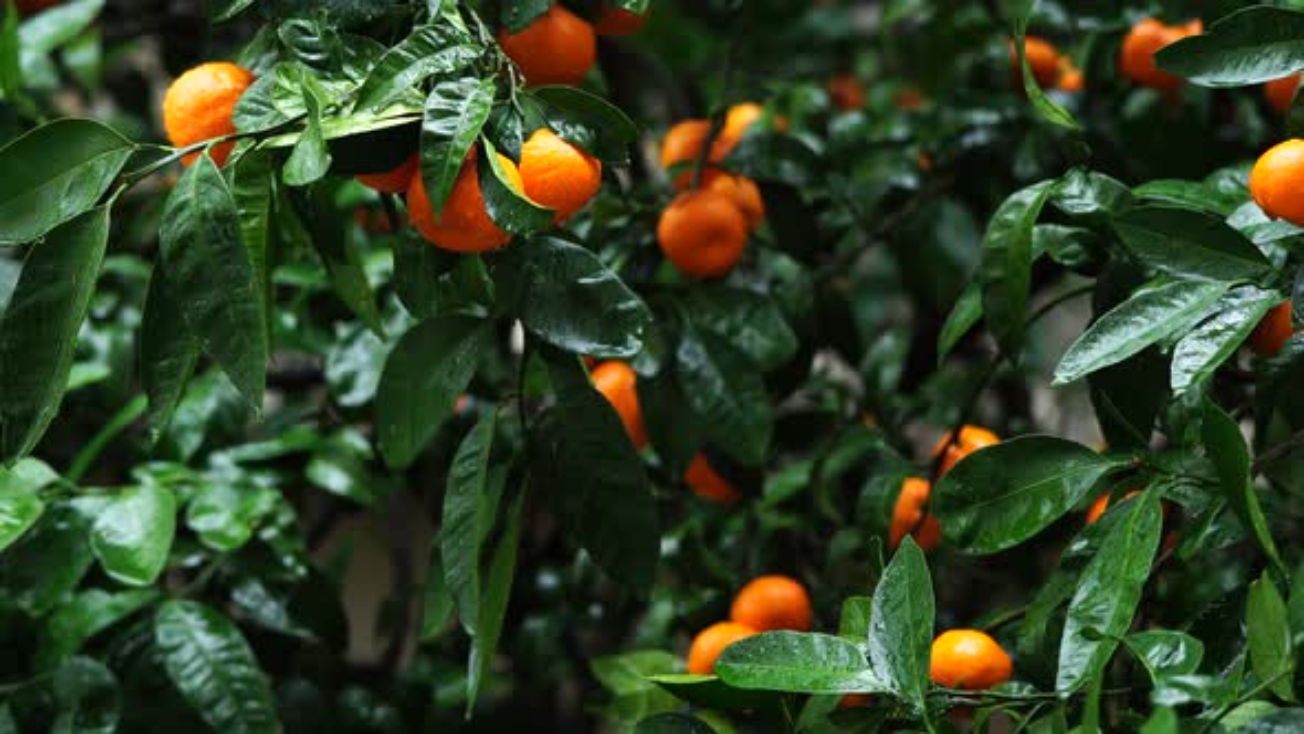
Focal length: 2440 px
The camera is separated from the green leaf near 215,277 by 1.2 meters.
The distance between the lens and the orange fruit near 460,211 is 1.2 meters.
